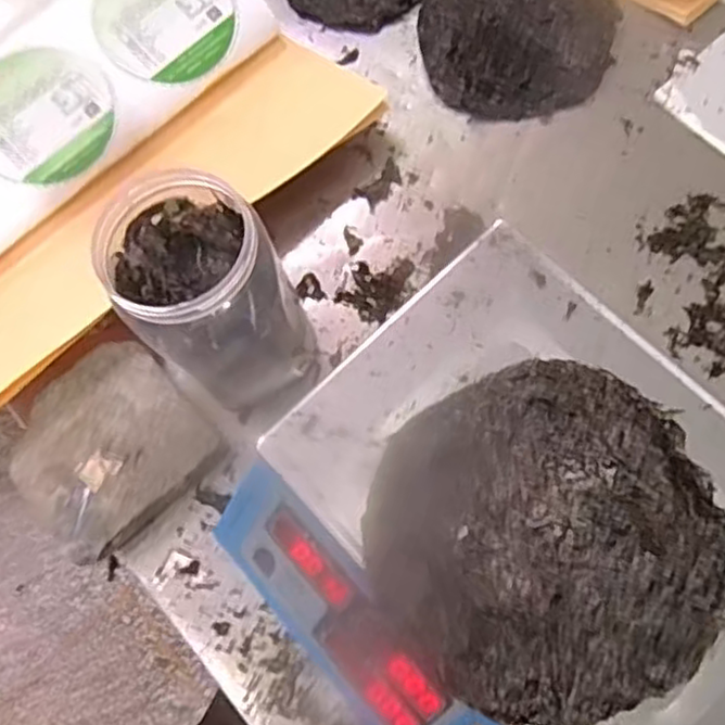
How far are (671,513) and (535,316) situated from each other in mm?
148

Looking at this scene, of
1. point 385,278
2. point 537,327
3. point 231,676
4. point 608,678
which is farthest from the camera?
point 385,278

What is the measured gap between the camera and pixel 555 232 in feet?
2.361

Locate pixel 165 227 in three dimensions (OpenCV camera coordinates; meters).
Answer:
(-0.149, -0.103, 0.584)

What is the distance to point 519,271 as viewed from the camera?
0.512 m

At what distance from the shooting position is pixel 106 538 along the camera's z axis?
2.129 feet

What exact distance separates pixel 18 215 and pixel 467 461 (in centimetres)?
53.7

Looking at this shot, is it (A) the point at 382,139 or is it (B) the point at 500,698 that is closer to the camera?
(B) the point at 500,698

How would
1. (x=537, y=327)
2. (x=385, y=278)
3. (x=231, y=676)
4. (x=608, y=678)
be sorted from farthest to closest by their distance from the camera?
(x=385, y=278) → (x=231, y=676) → (x=537, y=327) → (x=608, y=678)

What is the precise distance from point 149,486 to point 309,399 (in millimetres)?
227

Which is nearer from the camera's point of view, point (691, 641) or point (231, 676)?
point (691, 641)

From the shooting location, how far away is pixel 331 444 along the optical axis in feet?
1.604

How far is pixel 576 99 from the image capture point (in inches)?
30.16

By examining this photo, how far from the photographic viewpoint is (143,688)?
129.4 centimetres

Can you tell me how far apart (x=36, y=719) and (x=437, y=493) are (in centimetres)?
112.4

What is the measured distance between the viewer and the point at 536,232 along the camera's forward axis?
2.374 feet

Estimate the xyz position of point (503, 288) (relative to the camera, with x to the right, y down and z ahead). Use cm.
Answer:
(9.5, -5.1, 51.1)

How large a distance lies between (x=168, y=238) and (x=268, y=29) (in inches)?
14.08

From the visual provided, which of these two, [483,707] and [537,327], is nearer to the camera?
[483,707]

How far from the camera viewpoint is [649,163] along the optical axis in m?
0.739

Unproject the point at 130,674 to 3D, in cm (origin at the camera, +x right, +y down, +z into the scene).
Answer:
(-37.5, 50.4, 130.3)

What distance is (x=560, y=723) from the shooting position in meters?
0.416

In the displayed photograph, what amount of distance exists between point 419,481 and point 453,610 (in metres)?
0.075
